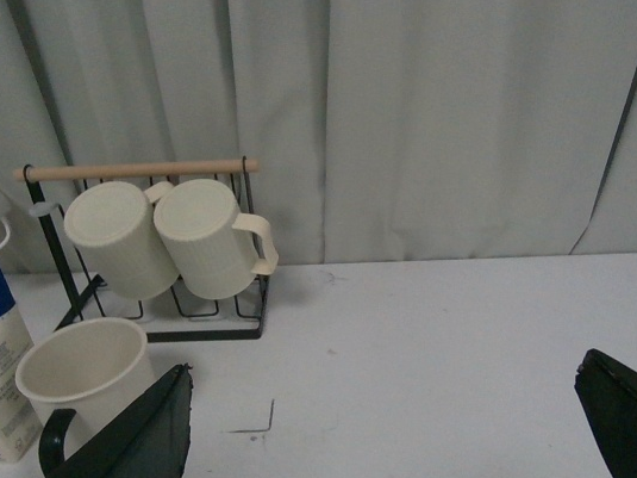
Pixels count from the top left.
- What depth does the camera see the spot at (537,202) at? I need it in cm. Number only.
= 57.3
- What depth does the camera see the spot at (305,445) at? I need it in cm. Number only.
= 38.1
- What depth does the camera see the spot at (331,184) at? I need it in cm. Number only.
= 54.9
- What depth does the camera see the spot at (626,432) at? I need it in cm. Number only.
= 8.2
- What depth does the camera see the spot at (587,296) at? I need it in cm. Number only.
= 55.1
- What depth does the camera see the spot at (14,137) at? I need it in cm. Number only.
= 52.0
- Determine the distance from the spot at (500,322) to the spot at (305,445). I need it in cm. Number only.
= 26.2
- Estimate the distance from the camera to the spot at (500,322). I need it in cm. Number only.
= 51.4
